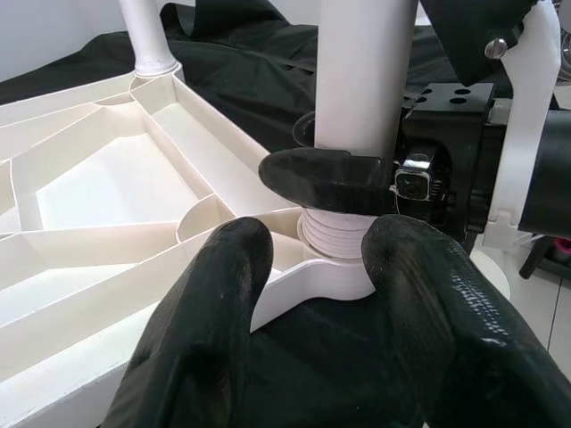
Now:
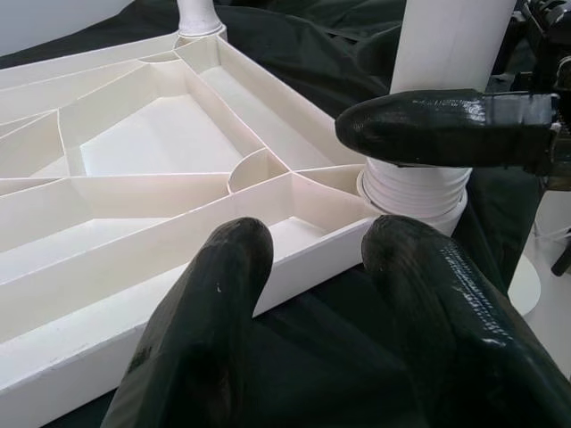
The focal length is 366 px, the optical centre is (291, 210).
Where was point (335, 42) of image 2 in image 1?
[290, 75]
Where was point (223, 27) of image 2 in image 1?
[179, 65]
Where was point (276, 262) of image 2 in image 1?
hidden
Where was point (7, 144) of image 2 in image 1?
out of view
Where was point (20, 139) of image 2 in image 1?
out of view
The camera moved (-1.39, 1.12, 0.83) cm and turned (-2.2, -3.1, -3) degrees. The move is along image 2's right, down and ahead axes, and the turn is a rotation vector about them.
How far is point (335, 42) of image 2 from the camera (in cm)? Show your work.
Match in image 1: (290, 75)
Lens distortion: small
Corrected for the turn = (290, 75) rotated by (2.2, 3.1, 3) degrees = (318, 59)
Disparity in x = 318 - 335 = -17 px
Pixels from centre = 318 - 291 = 27 px
Depth = (focal length * move right - pixels from centre * move ahead) / disparity = (366 * (-1.39) - 27 * 0.83) / (-17) = (-508.74 - 22.41) / (-17) = -531.15 / (-17) = 31.2 cm
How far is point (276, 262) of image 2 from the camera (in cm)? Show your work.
Match in image 1: hidden, so can't triangulate
Depth by eye ~ 10.7 cm
